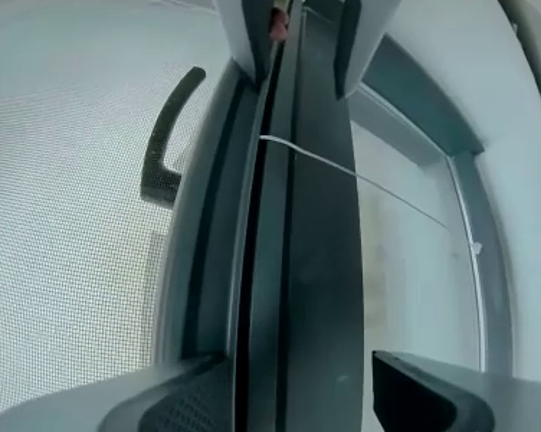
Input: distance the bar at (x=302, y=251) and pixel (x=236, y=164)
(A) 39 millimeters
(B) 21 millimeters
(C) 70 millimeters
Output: C
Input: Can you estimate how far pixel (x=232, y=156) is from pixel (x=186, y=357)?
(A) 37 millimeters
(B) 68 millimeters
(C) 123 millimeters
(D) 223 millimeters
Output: C
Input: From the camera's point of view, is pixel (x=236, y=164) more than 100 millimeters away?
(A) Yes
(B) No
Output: A
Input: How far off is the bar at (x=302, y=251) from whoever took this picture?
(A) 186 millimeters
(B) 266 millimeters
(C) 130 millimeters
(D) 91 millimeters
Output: C
